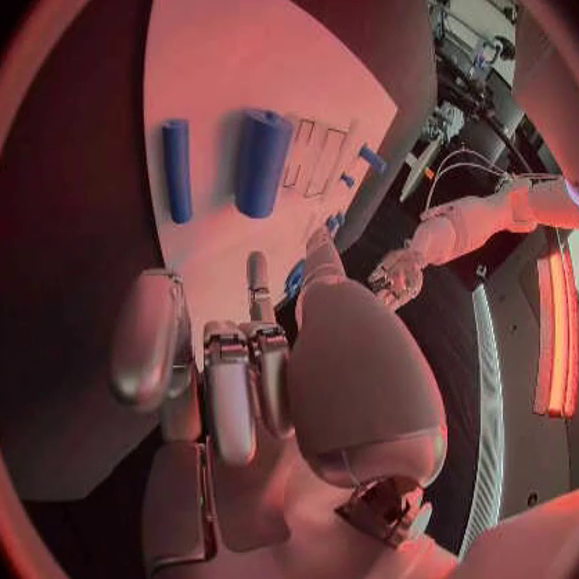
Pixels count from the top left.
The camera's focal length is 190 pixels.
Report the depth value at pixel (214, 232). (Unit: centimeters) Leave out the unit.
15.4
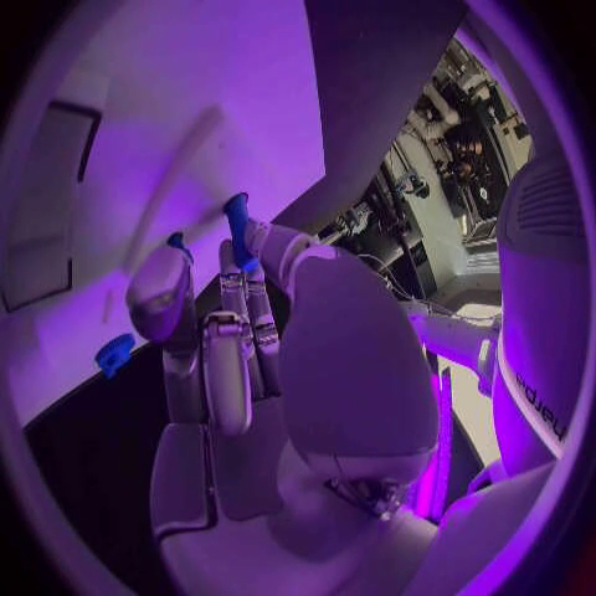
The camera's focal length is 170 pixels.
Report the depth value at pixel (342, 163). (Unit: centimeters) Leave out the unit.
19.3
